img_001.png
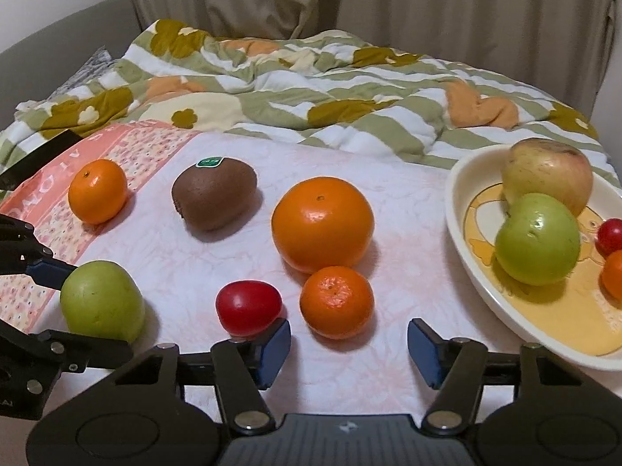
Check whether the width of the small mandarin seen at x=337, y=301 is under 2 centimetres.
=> No
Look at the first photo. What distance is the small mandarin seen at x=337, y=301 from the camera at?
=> 15.5 centimetres
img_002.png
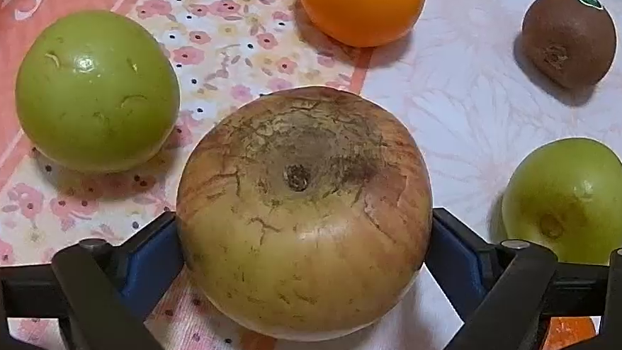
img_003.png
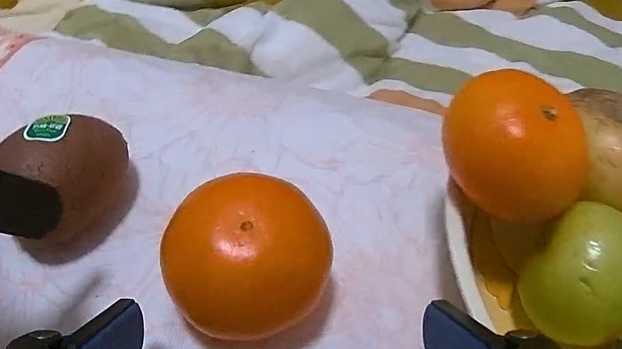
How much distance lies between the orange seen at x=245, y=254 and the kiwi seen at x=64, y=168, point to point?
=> 8.2 centimetres
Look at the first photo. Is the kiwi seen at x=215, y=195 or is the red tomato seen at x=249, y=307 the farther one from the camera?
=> The kiwi
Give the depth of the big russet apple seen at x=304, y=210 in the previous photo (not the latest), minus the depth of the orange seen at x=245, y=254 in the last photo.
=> -3.6 centimetres
